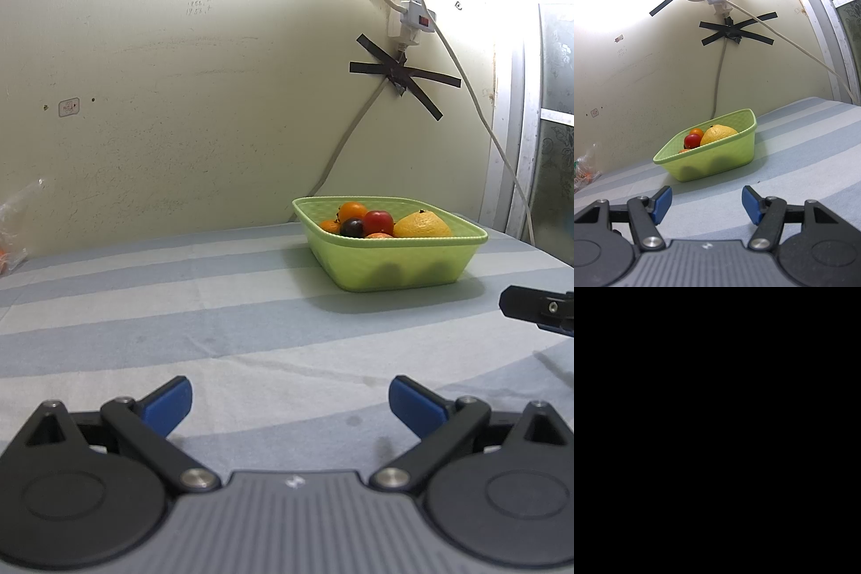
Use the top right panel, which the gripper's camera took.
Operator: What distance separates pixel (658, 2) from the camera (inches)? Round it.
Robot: 16 in
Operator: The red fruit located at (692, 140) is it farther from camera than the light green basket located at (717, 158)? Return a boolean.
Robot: true
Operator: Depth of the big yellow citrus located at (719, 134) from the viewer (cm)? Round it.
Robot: 26 cm
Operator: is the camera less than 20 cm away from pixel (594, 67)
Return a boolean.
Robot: false
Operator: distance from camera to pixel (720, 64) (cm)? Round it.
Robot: 47 cm
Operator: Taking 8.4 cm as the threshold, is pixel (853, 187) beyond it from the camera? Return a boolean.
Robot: true
